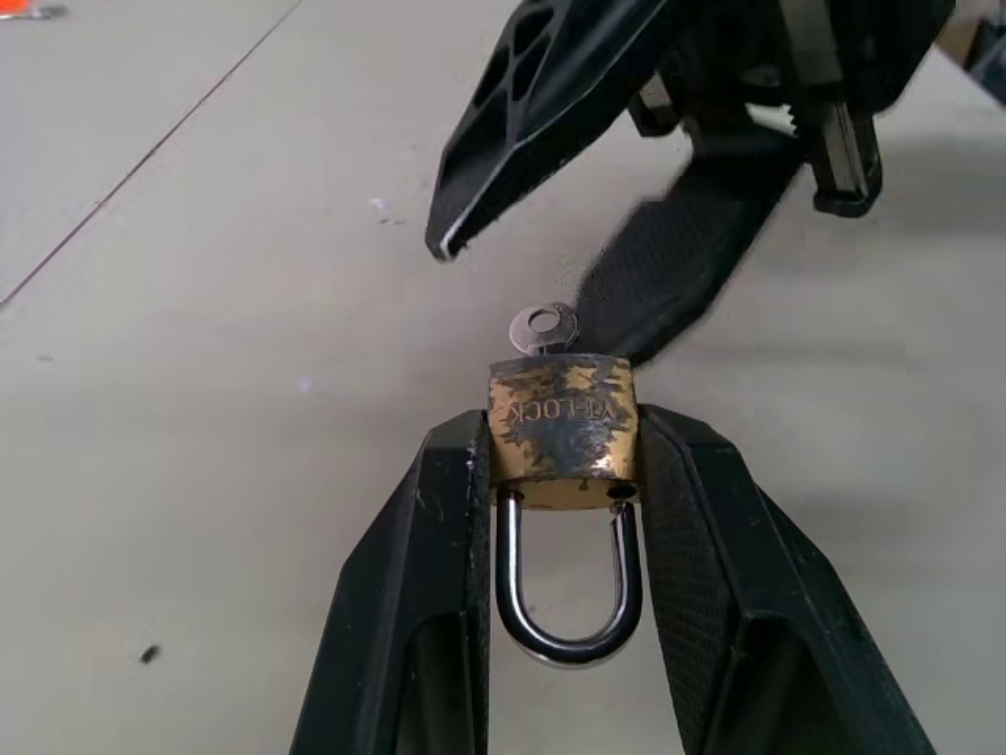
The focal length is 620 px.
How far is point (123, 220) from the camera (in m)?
0.209
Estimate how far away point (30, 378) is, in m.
0.160
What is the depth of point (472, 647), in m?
0.061
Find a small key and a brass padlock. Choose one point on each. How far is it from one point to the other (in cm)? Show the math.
Small key: at (543, 332), depth ≈ 10.5 cm
Brass padlock: at (563, 428), depth ≈ 9.1 cm
Difference in the image plane ≈ 1.5 cm
Depth difference = 10.5 − 9.1 = 1.4 cm
Total distance = √(difference in the image plane² + depth difference²) = √(1.5² + 1.4²) = 2.1 cm
